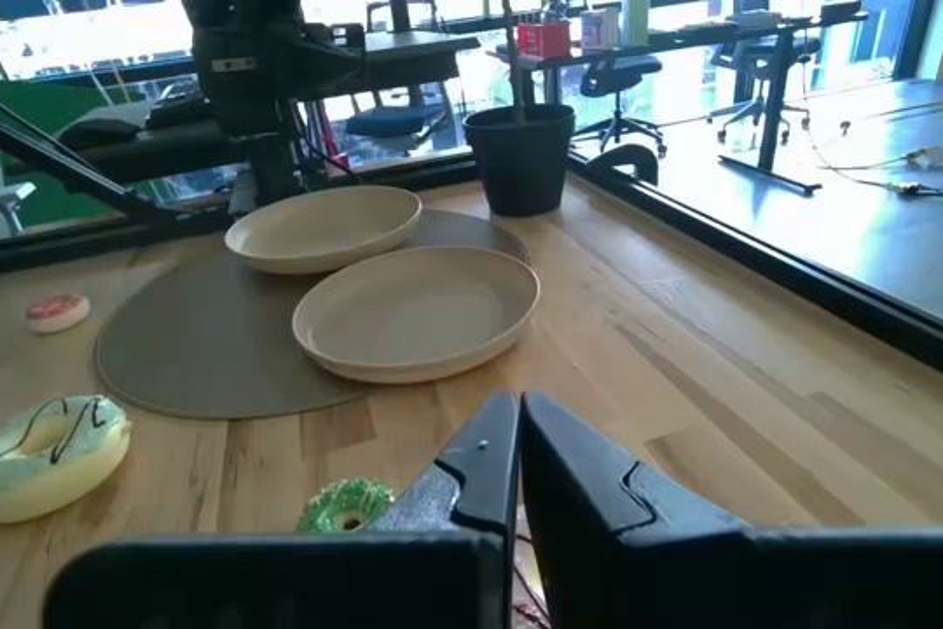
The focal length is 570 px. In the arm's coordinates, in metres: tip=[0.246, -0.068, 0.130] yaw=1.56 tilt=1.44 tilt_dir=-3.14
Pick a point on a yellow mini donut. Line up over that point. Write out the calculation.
Yellow mini donut: pixel (51, 455)
Going straight down, the gripper lands: below the picture
Error right in the picture ≈ -0.249 m
Error up in the picture ≈ 0.141 m
Picture right, in the arm's axes = (cos(yaw), sin(yaw)) = (cos(1.56), sin(1.56)) = (0.011, 1.000)
Picture up, in the arm's axes = (-sin(yaw), cos(yaw)) = (-1.000, 0.011)
Move = error right · picture right + error up · picture up = -0.249 · (0.011, 1.000) + 0.141 · (-1.000, 0.011) = (-0.144, -0.247) m
Target = tip + move = (0.246, -0.068) + (-0.144, -0.247) = (0.102, -0.315) m
Distance to move = √((-0.144)² + (-0.247)²) = 0.286 m
Lined up before the move (within 0.02 m)? 0.286 ≥ 0.02, so no
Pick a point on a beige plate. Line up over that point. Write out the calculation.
Beige plate: pixel (416, 315)
Going straight down, the gripper lands: below the picture
Error right in the picture ≈ -0.068 m
Error up in the picture ≈ 0.303 m
Picture right, in the arm's axes = (cos(yaw), sin(yaw)) = (cos(1.56), sin(1.56)) = (0.011, 1.000)
Picture up, in the arm's axes = (-sin(yaw), cos(yaw)) = (-1.000, 0.011)
Move = error right · picture right + error up · picture up = -0.068 · (0.011, 1.000) + 0.303 · (-1.000, 0.011) = (-0.304, -0.065) m
Target = tip + move = (0.246, -0.068) + (-0.304, -0.065) = (-0.058, -0.133) m
Distance to move = √((-0.304)² + (-0.065)²) = 0.311 m
Lined up before the move (within 0.02 m)? 0.311 ≥ 0.02, so no
